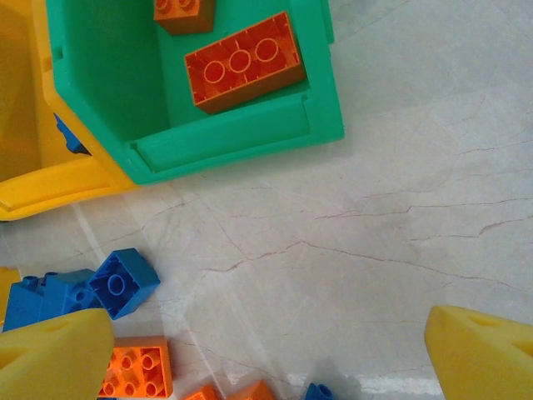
<question>What is the forward (approach-axis) distance from the jaw tips to the orange brick in centimeters? Reply in plain English.</question>
<answer>Estimated 15.7 centimeters.</answer>
<question>What is the forward (approach-axis) distance from the jaw tips to the green bin near (241, 133) in centimeters? Reply in plain English.</question>
<answer>Estimated 9.1 centimeters.</answer>
<question>What is the forward (approach-axis) distance from the jaw tips to the yellow bin near (50, 187) in centimeters? Reply in plain English.</question>
<answer>Estimated 11.8 centimeters.</answer>
